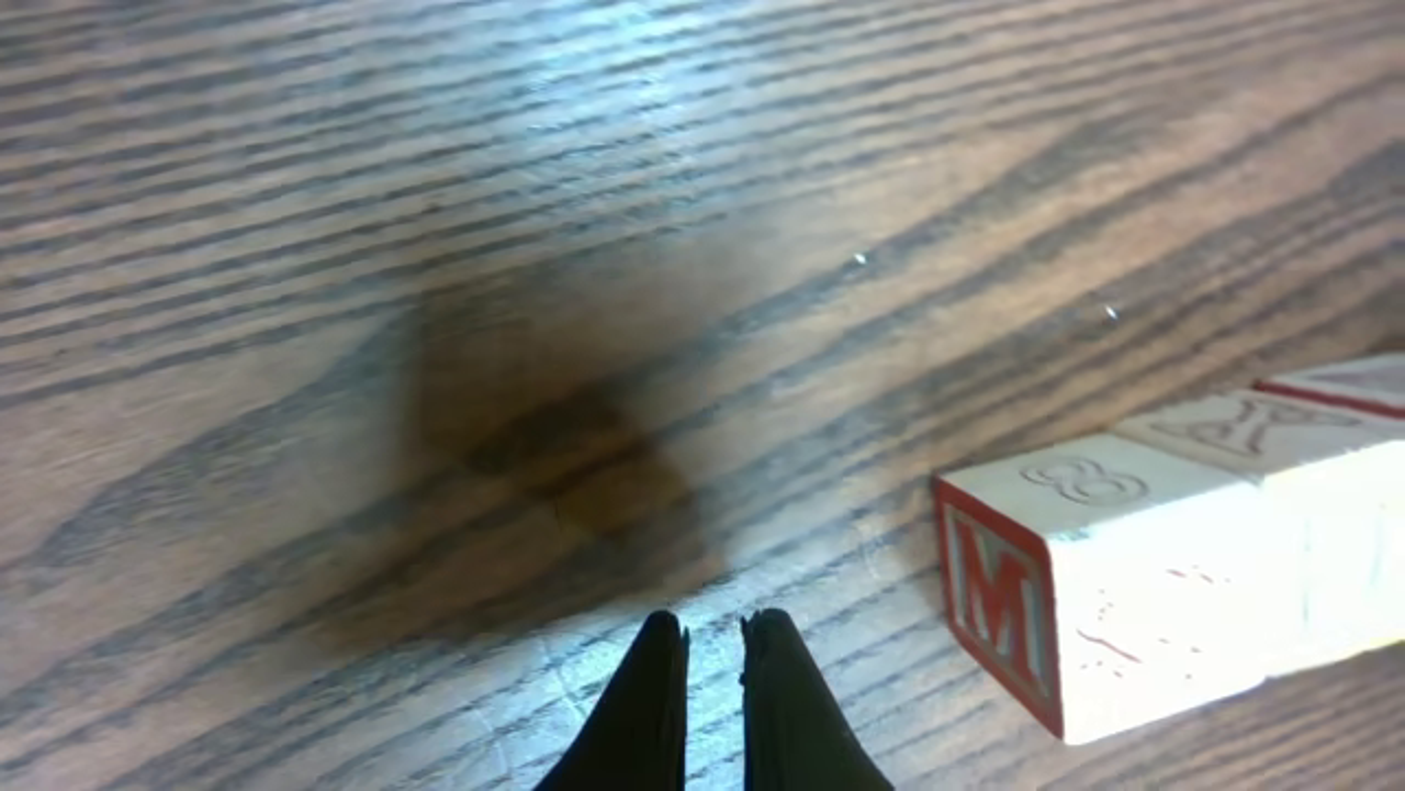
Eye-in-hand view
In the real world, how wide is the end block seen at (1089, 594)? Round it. 2 in
